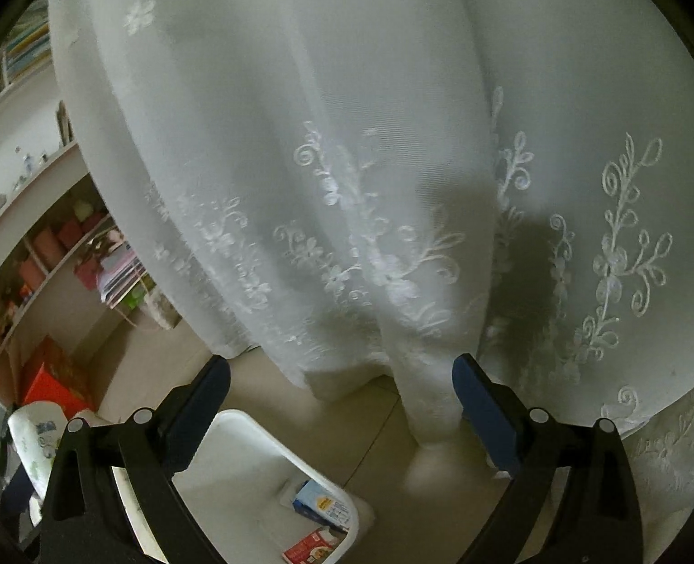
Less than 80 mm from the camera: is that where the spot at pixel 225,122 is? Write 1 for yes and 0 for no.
0

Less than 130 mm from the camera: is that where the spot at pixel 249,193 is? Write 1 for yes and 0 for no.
0

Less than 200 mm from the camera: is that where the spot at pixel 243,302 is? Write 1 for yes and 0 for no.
0

